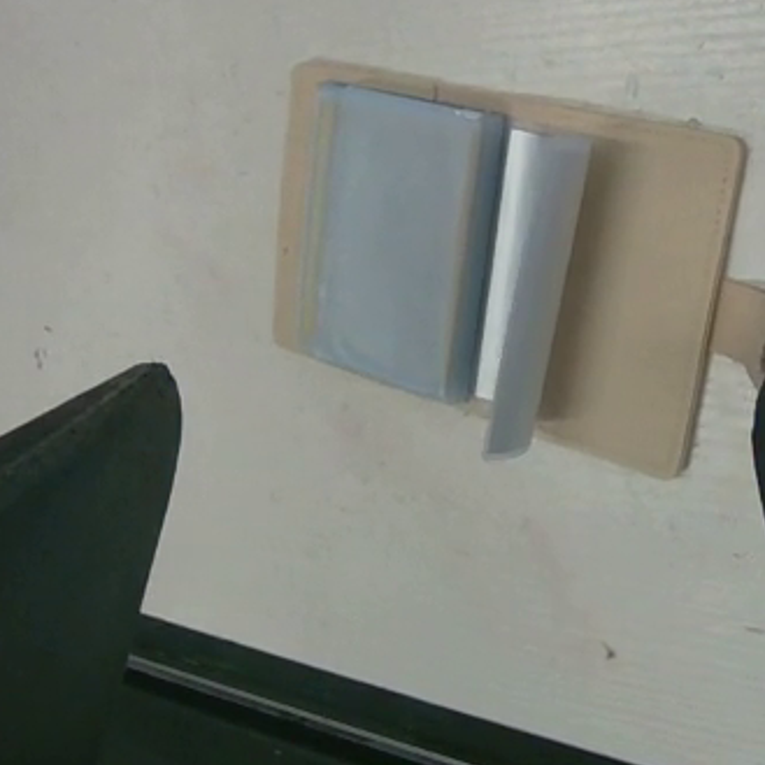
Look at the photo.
Query: Find the flat tan rectangular card holder and give the pixel. Write 'absent' for anything that's not in the picture.
Result: (x=654, y=291)
